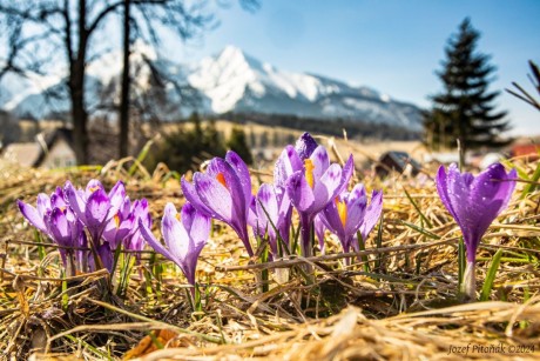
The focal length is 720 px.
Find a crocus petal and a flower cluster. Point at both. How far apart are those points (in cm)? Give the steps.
Crocus petal: pixel (174, 234), depth ≈ 51.3 cm
Flower cluster: pixel (88, 224), depth ≈ 54.6 cm
Offset in the image plane ≈ 7.0 cm
Depth offset = 54.6 - 51.3 = 3.3 cm
Straight-line distance = √(offset in the image plane² + depth offset²) = √(7.0² + 3.3²) = 7.7 cm
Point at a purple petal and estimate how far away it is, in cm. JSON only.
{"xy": [230, 186], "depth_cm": 49.9}
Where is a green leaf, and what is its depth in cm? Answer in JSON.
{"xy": [491, 276], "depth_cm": 44.9}
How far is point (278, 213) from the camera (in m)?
0.511
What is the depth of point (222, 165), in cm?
49.3
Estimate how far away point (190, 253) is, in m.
0.518
